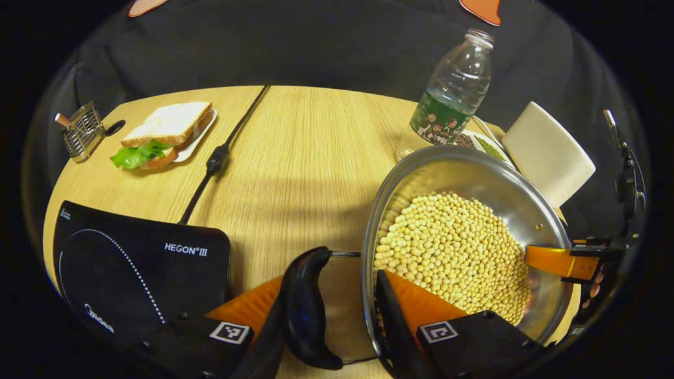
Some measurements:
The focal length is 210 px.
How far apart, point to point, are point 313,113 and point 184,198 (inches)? 9.5 in
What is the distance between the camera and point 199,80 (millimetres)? 301 mm
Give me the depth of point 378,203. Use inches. 5.1 in
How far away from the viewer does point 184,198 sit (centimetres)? 17.3 cm
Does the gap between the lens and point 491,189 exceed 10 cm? Yes
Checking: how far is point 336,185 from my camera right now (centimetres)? 22.4 cm
